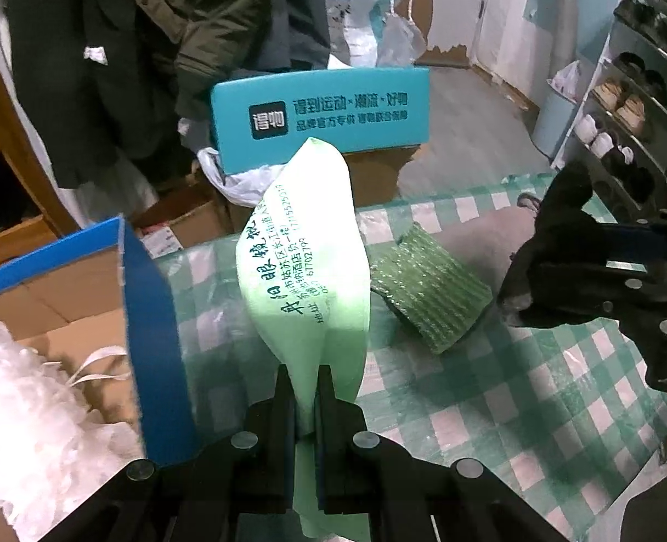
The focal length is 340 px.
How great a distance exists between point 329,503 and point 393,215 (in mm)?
312

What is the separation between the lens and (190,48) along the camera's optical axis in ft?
1.11

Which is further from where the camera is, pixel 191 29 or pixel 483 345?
pixel 191 29

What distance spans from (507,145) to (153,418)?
1.39 metres

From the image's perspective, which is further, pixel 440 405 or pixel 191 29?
pixel 191 29

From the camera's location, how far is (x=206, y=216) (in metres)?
0.65

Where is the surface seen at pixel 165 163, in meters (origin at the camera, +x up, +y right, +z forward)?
(0.267, -0.401, 0.714)

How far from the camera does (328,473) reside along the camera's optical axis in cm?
7.1

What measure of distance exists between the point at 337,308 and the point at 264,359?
155 millimetres

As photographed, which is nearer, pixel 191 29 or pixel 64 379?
pixel 64 379

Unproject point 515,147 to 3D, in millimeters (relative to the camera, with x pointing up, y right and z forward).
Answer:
(494, 734, 1138)

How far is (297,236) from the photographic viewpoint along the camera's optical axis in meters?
0.13

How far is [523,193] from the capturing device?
13.12 inches

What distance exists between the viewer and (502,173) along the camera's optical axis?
3.393ft

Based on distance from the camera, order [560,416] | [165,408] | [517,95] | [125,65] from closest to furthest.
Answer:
1. [165,408]
2. [560,416]
3. [125,65]
4. [517,95]

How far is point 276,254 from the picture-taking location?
0.13 m

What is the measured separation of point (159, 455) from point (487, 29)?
1999 mm

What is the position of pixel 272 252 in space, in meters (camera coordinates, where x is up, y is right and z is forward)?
(0.007, -0.023, 0.129)

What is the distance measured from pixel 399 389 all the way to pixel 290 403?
19.5cm

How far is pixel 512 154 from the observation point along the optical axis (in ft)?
3.63

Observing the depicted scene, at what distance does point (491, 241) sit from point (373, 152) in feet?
1.00

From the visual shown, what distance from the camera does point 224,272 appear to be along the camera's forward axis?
0.969 ft

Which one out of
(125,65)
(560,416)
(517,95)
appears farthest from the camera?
(517,95)
